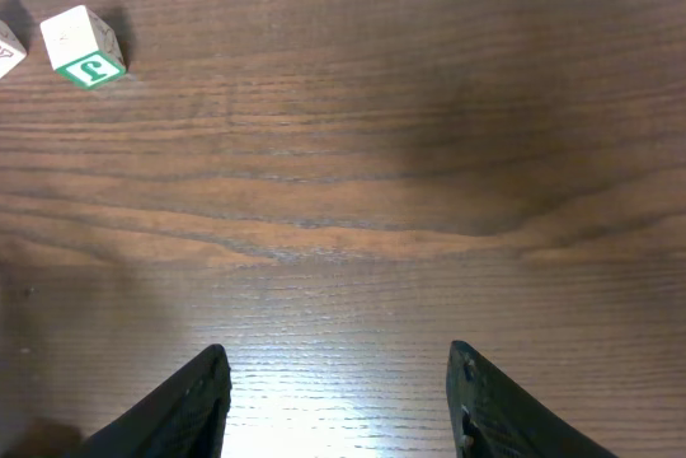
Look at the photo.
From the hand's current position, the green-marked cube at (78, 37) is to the left.
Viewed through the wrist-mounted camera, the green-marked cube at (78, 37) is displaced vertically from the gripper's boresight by 0.073 m up.
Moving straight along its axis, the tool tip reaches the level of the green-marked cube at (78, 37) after 0.184 m.
